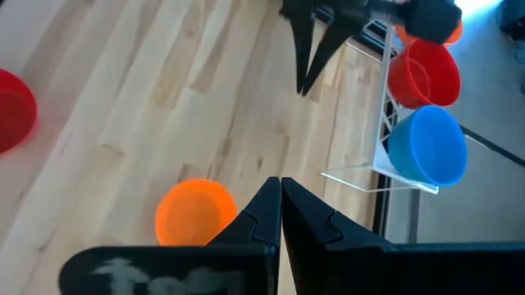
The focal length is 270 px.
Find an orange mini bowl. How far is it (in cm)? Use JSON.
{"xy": [195, 210], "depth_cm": 42.7}
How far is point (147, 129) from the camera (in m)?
0.427
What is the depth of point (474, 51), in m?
2.494
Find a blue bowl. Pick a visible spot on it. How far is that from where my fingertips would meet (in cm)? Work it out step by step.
Where the fingertips would meet: pixel (287, 191), depth ≈ 10.9 cm
Blue bowl: pixel (427, 144), depth ≈ 43.3 cm
Ahead = object depth - fingertip depth = 43.3 - 10.9 = 32.4 cm
Right of the fingertips ≈ 26.2 cm
Down from the fingertips ≈ -2.1 cm
Total distance = sqrt(ahead^2 + right^2 + down^2) = sqrt(32.4^2 + 26.2^2 + (-2.1)^2) = 41.7 cm
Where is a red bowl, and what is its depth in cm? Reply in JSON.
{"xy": [19, 111], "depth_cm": 36.4}
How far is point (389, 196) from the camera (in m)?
0.570
